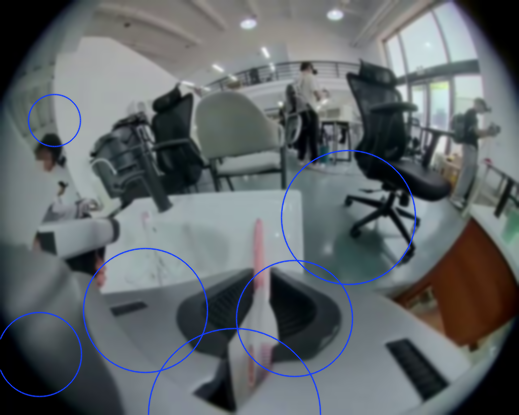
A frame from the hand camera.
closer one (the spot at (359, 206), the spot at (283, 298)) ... The spot at (283, 298)
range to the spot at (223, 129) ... 0.458 m
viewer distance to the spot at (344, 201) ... 0.940 m
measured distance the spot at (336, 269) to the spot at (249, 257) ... 0.585 m
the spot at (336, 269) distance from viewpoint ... 0.515 m
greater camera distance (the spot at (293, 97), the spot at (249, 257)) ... The spot at (293, 97)
